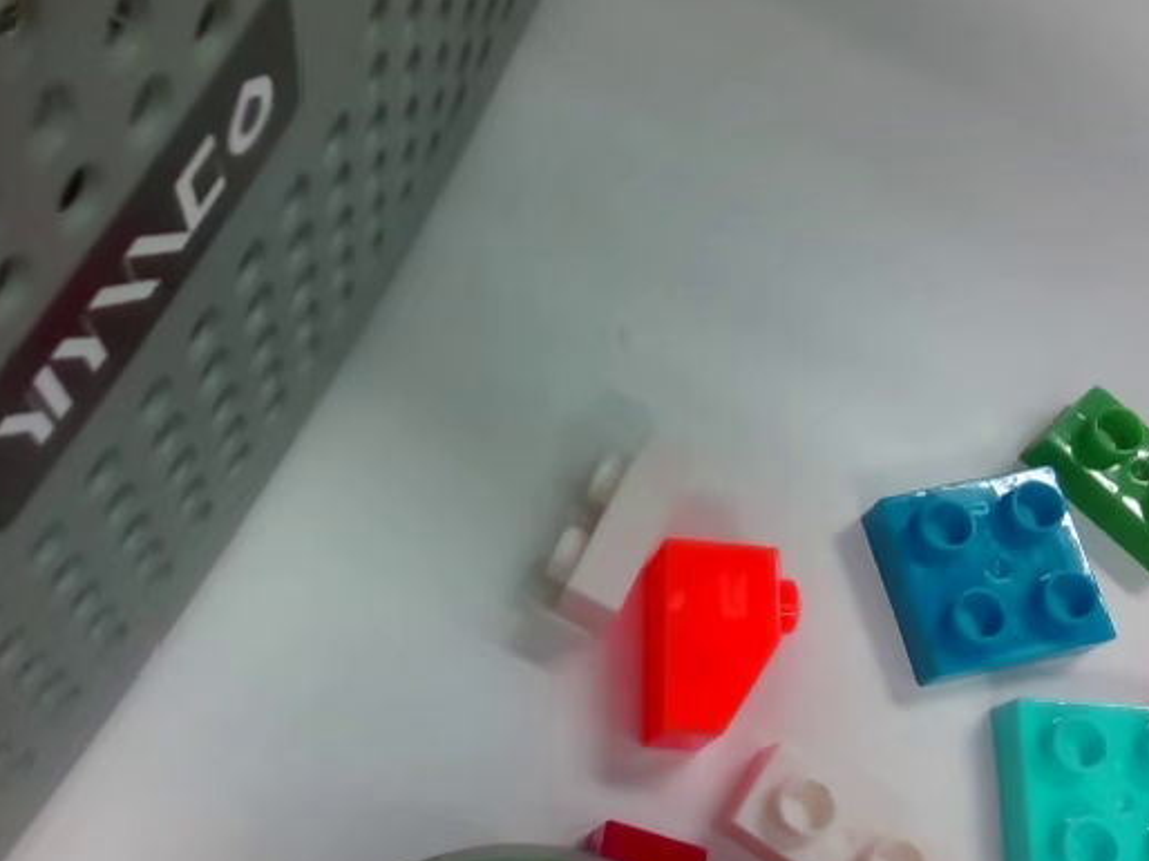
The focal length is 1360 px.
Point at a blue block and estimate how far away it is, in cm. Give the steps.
Location: (989, 580)
Edges: (892, 604), (1078, 542)
Size in pixels = sqrt((1078 - 892)**2 + (604 - 542)**2) = 196 px
True size ~ 3.2 cm
Distance = focal length * true size / size in pixels = 1360 * 3.2 / 196 = 22.2 cm
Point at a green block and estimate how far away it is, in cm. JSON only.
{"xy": [1103, 452], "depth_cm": 23.2}
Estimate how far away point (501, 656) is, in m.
0.22
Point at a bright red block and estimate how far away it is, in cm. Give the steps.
Location: (720, 602)
Edges: (719, 733), (722, 545)
Size in pixels = sqrt((722 - 719)**2 + (733 - 545)**2) = 188 px
True size ~ 3.0 cm
Distance = focal length * true size / size in pixels = 1360 * 3.0 / 188 = 21.7 cm
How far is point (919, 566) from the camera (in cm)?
22.5
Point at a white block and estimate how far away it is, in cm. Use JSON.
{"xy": [814, 819], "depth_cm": 20.8}
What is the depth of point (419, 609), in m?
0.23
